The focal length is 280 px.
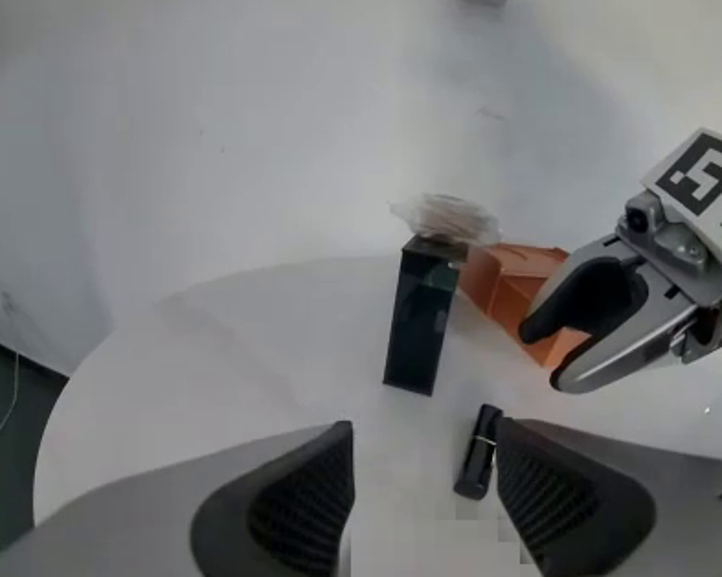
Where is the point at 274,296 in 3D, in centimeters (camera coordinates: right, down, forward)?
(-11.6, 1.1, 37.6)

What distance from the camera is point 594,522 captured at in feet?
0.108

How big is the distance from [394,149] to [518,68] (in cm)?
30.1

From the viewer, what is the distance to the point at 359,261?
1.708 ft

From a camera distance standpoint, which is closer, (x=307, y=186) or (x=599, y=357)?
(x=599, y=357)

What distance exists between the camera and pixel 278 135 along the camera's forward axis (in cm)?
50.5

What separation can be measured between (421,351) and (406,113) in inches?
17.81

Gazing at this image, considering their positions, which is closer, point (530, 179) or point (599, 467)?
point (599, 467)

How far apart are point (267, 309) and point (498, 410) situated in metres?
0.282

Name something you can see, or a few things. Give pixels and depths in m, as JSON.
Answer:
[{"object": "lipstick tube", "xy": [478, 449], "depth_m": 0.162}]

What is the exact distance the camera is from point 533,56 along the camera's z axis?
377mm

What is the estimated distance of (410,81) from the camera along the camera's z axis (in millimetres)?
438

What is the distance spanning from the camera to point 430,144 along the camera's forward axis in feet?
1.580

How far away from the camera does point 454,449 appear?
183mm

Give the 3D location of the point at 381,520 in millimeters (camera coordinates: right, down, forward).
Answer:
(6, 139, 139)

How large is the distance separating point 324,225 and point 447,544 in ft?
1.780

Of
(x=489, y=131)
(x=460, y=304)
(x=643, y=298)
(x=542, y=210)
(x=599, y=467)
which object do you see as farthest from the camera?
(x=542, y=210)

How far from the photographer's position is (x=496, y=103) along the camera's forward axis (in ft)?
1.415
